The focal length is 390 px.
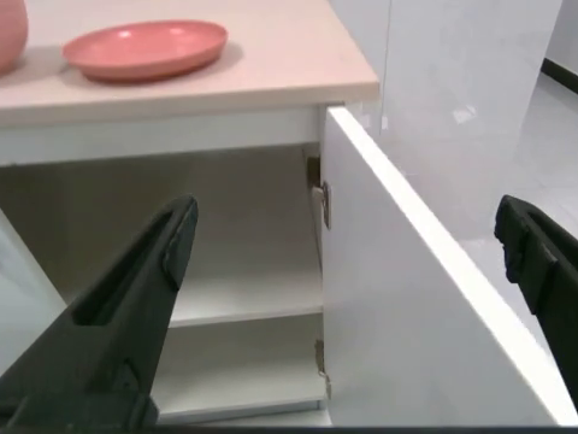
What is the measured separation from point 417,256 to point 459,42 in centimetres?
86.0

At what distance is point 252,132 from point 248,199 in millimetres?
410

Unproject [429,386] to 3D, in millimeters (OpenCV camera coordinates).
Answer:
(93, 112, 253)

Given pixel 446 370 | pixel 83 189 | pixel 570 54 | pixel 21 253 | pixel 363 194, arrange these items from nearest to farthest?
pixel 446 370
pixel 363 194
pixel 21 253
pixel 83 189
pixel 570 54

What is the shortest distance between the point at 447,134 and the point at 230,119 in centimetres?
84.7

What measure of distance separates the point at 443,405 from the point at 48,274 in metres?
0.684

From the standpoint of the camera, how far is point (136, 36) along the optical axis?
0.483 metres

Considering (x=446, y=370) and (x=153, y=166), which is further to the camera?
(x=153, y=166)

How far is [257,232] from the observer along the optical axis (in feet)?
2.400

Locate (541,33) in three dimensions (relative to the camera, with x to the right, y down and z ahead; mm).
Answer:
(601, -439, 883)

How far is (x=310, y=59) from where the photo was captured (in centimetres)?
40.0

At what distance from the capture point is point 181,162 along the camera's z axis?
35.33 inches

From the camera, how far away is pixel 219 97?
0.350m

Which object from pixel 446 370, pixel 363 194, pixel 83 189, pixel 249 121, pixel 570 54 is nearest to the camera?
pixel 446 370

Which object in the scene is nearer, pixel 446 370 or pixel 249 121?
pixel 446 370

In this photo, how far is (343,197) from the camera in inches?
14.32

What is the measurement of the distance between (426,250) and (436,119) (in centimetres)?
91.5

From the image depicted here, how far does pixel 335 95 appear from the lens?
35.1 centimetres

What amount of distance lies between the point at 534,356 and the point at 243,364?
732 millimetres

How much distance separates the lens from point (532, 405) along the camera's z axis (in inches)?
5.88

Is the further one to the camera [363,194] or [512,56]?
[512,56]

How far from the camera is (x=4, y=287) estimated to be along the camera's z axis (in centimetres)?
51.5

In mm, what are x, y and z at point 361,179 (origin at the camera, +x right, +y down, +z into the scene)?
(57, -30, 303)
